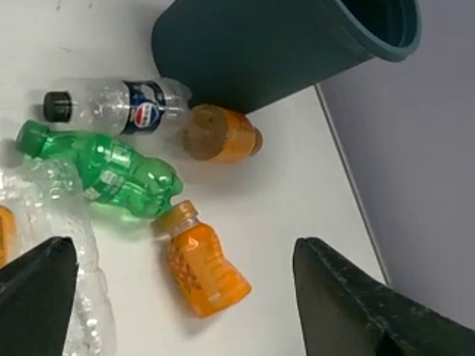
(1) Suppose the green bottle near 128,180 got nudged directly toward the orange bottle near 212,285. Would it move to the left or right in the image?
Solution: right
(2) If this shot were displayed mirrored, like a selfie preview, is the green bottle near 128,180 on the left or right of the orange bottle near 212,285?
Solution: right
